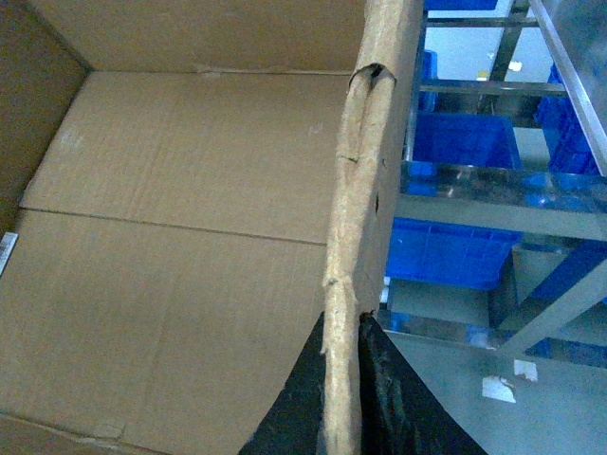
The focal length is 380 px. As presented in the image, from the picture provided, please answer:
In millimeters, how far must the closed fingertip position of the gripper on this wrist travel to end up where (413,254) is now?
618

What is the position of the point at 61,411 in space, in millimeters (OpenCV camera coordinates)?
(-168, 120, 258)

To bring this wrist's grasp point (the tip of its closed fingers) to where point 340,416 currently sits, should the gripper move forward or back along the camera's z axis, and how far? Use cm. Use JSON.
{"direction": "back", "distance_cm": 3.2}

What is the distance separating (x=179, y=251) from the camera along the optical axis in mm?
280

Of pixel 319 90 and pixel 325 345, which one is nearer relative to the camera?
pixel 325 345

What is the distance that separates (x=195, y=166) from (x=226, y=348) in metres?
0.14

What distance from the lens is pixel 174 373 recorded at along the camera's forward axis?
0.823 feet

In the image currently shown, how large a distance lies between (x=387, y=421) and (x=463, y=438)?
0.54 inches

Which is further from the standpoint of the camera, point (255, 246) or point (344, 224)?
point (255, 246)

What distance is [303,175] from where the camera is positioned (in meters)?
0.28

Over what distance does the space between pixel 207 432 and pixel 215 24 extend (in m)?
0.28

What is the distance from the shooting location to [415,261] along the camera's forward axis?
70.5cm

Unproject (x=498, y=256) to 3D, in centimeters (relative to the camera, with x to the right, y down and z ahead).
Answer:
(33.3, 3.8, 66.5)

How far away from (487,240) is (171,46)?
0.55 m

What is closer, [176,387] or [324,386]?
[324,386]

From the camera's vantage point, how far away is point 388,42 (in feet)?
0.30

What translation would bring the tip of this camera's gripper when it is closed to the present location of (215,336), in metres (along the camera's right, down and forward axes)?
(-0.071, 0.045, 0.152)

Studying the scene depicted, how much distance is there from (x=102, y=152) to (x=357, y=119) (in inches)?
12.04

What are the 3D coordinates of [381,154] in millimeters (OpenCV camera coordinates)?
(16, -18, 84)

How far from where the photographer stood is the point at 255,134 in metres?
0.30

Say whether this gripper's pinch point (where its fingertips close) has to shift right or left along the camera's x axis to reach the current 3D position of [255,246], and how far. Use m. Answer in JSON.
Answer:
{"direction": "left", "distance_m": 0.047}

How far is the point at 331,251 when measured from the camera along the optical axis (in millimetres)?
74

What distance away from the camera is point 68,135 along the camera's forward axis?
335 millimetres

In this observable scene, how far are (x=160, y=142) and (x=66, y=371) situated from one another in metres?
0.19

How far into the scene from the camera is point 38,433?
24.7 centimetres
